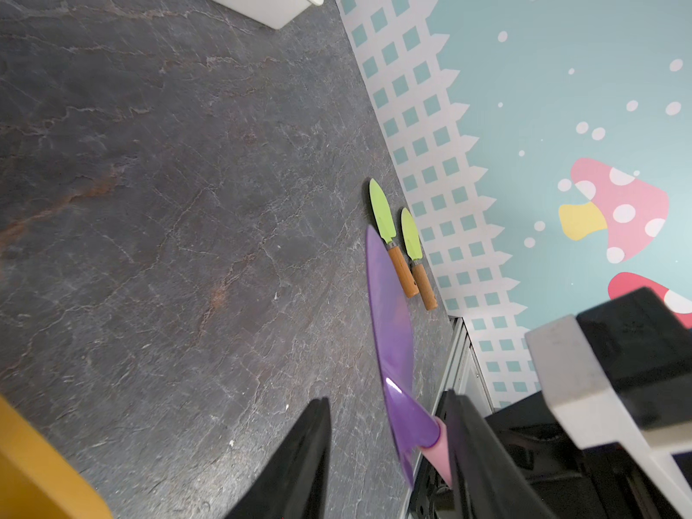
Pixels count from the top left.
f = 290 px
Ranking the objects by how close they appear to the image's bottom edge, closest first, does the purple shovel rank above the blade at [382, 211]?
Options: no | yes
yes
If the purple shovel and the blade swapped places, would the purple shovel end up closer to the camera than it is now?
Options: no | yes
no
